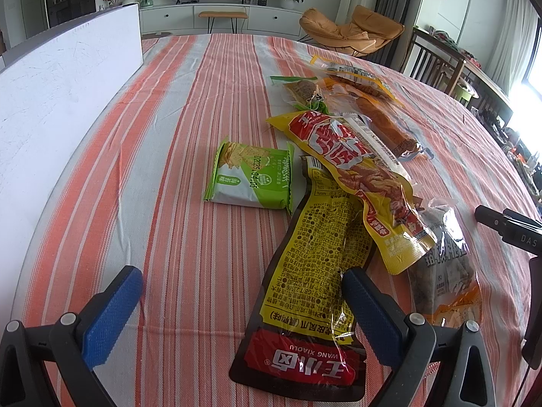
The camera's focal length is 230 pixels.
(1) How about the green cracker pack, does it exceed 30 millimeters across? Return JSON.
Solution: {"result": true}
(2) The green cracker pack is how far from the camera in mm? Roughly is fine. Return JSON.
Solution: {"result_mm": 147}
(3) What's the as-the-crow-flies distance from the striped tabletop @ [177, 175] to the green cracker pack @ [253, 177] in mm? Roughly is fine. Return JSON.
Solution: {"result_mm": 52}
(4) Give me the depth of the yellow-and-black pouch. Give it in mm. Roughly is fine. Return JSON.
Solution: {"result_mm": 108}
